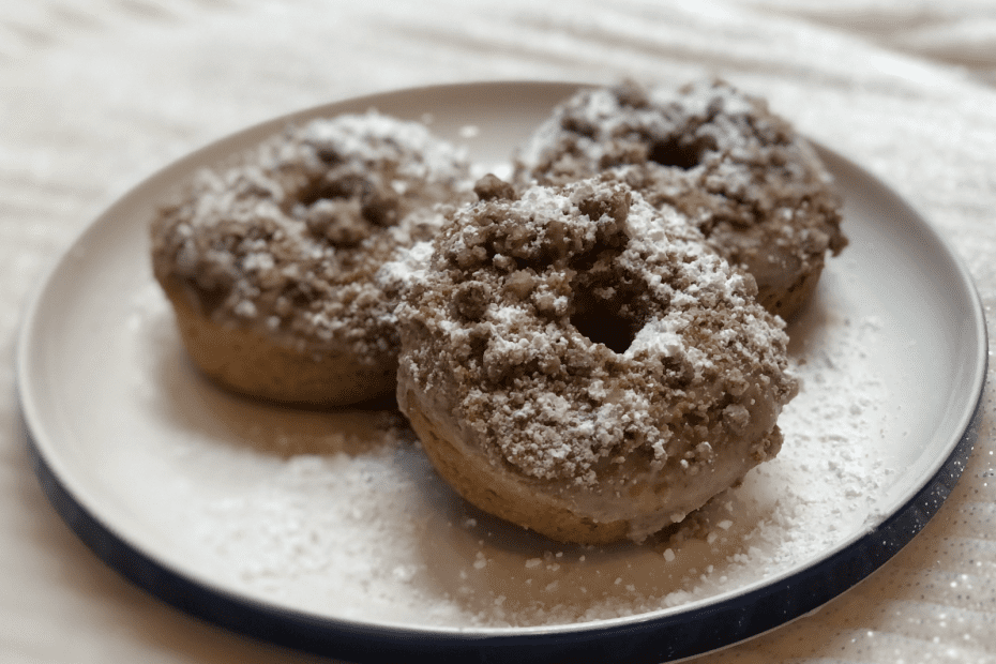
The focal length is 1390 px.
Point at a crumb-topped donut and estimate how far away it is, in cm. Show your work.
Location: (587, 361)
Opposite edges: (410, 284), (780, 444)
Size in the image = sqrt((780 - 410)**2 + (444 - 284)**2) = 403 px
Real size ~ 8.2 cm
Depth = focal length * real size / size in the image = 1390 * 8.2 / 403 = 28.3 cm
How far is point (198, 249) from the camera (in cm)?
32.8
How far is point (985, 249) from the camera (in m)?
0.370
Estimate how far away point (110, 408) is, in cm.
33.4
